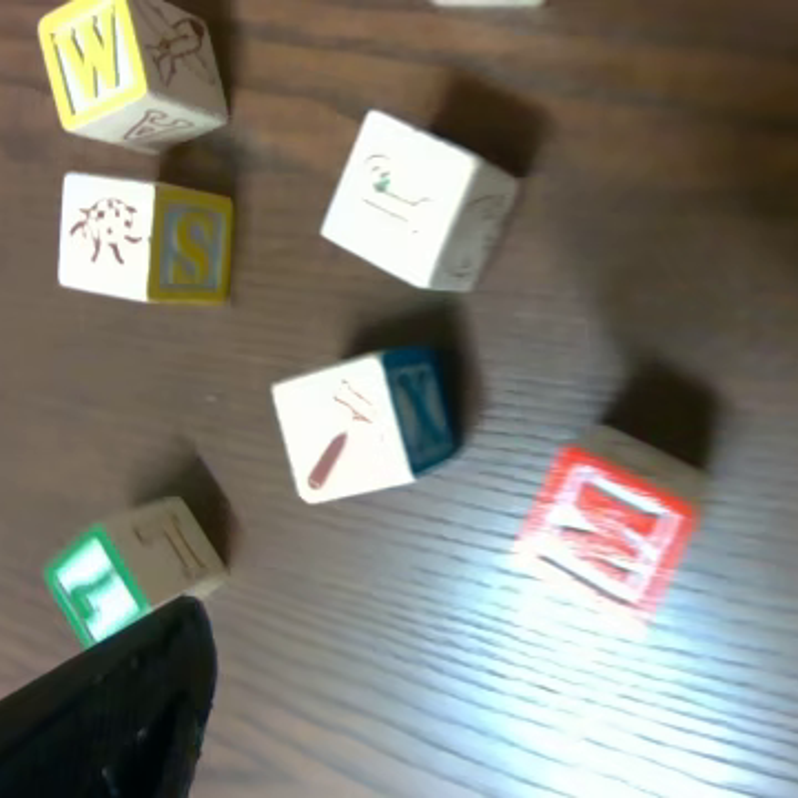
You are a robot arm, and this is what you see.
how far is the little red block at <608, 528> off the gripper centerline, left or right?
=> Right 20 millimetres
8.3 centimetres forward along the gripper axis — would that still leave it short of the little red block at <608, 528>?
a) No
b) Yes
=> a
